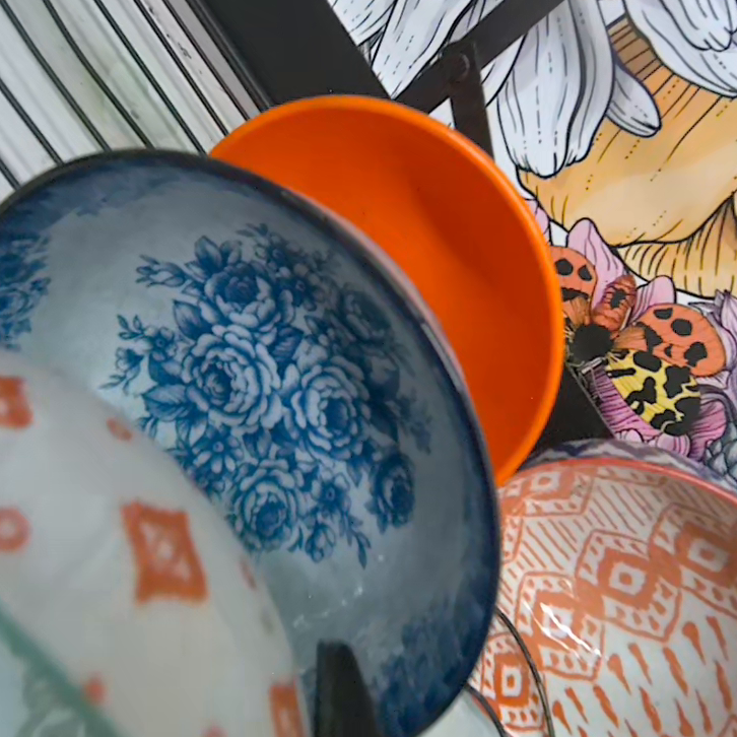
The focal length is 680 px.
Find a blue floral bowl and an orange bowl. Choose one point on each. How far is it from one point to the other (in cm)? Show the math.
Blue floral bowl: pixel (157, 273), depth ~ 15.8 cm
Orange bowl: pixel (359, 154), depth ~ 17.8 cm
Gap in the image plane ~ 5.7 cm
Depth gap = 17.8 - 15.8 = 2.0 cm
Distance = sqrt(gap in the image plane**2 + depth gap**2) = sqrt(5.7**2 + 2.0**2) = 6.0 cm
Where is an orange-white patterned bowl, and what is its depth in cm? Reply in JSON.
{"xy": [671, 607], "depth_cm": 24.3}
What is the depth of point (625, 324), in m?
0.436
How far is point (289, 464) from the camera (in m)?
0.167
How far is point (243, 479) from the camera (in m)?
0.171
